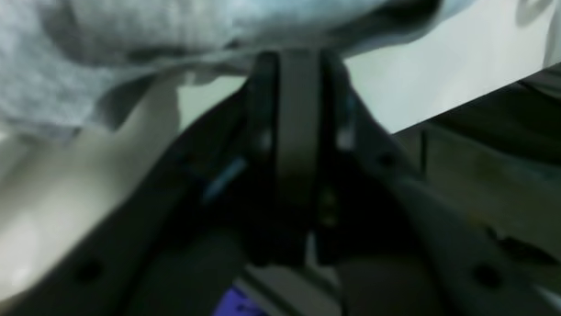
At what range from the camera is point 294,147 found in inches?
3.72

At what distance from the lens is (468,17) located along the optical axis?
23.6cm

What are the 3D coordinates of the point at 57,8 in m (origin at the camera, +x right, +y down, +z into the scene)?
(-0.050, -0.033, 0.110)

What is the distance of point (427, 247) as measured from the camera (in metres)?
0.069

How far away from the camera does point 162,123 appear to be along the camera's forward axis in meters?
0.141

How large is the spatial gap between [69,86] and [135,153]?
28 mm

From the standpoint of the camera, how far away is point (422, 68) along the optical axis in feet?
0.746

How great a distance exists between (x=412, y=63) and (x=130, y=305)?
0.610 feet

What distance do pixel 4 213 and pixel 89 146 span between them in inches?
1.08

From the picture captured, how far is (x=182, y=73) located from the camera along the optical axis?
0.447 ft

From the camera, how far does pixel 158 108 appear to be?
5.45 inches

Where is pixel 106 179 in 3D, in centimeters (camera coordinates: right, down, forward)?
(-4.6, 0.5, 13.7)

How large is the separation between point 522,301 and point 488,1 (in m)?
0.217

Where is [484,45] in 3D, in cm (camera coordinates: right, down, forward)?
(10.9, -6.0, 25.7)

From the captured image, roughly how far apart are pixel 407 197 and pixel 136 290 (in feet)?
0.135

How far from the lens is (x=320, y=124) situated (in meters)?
0.097

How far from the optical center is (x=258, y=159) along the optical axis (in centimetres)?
9.3

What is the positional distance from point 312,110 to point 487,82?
0.210 m
